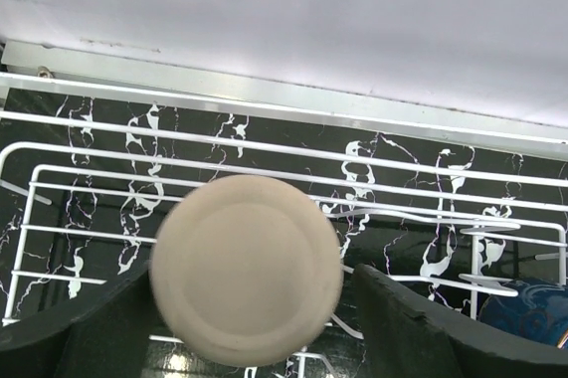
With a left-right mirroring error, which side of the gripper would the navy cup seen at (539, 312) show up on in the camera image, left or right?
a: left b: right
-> a
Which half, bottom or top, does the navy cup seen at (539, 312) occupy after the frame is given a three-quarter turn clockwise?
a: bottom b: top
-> b
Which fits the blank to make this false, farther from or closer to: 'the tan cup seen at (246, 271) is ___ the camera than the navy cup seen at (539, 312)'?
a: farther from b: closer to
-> a
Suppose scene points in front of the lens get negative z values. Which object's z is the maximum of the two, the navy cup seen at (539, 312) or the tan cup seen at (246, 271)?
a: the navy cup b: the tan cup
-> b
